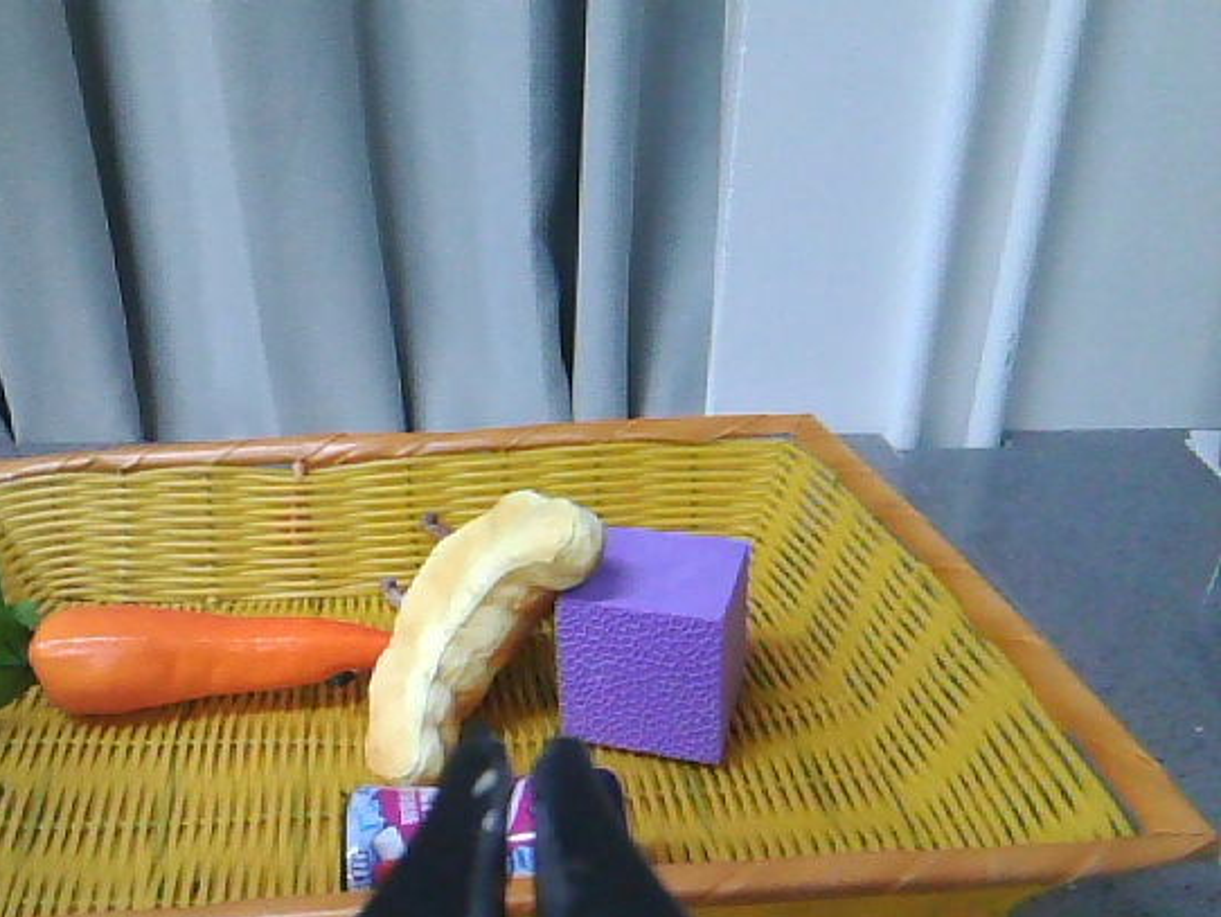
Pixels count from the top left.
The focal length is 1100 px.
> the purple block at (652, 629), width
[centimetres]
Close to 6.8 cm.
